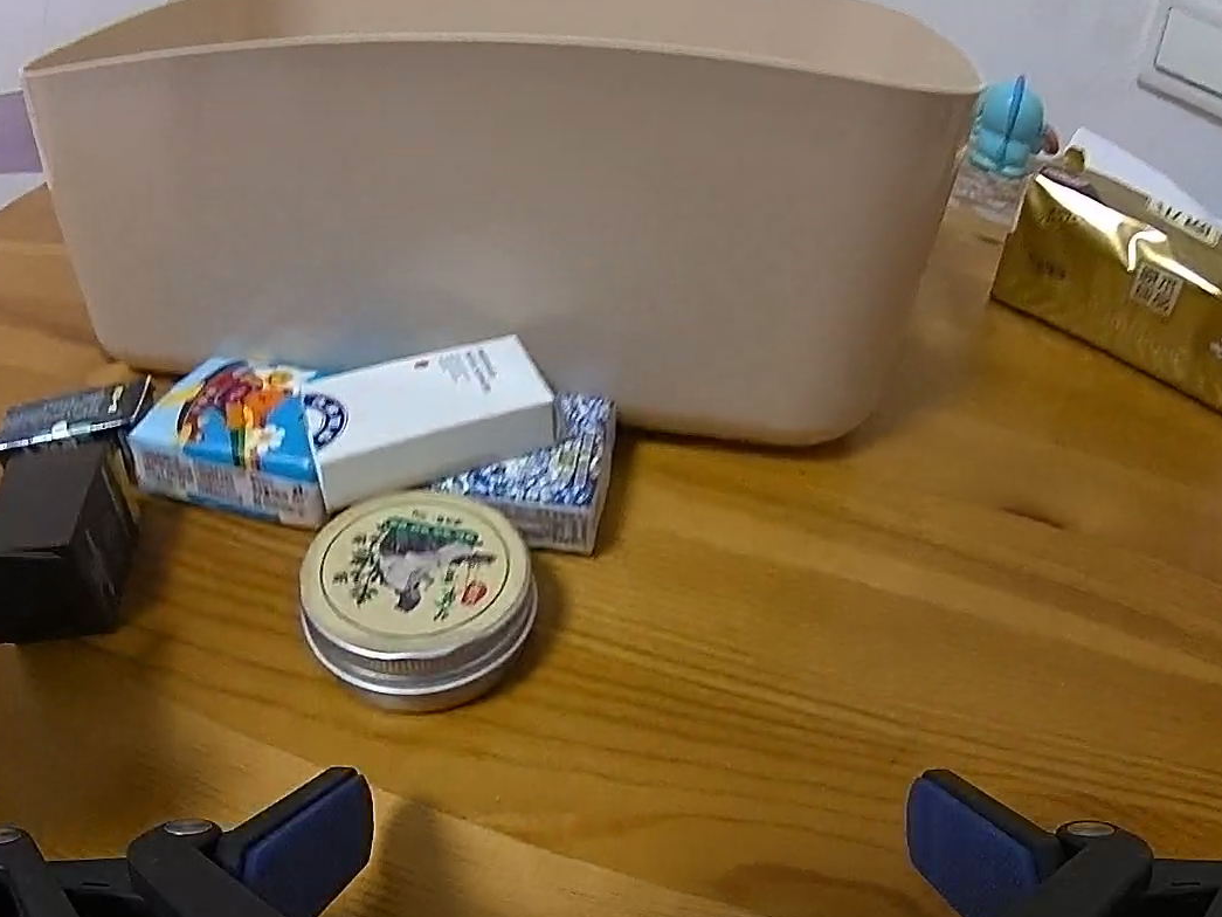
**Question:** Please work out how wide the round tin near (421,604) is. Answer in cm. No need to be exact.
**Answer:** 5 cm, roughly.

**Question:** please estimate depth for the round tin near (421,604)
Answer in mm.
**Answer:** About 178 mm from the camera.

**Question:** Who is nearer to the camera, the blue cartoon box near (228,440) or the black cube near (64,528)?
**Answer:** The black cube.

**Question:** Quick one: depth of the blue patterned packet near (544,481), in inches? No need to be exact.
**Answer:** Around 8 in.

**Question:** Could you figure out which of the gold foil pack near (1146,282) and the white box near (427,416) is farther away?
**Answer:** My answer is the gold foil pack.

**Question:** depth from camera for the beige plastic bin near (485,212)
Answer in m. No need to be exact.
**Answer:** 0.20 m from the camera.

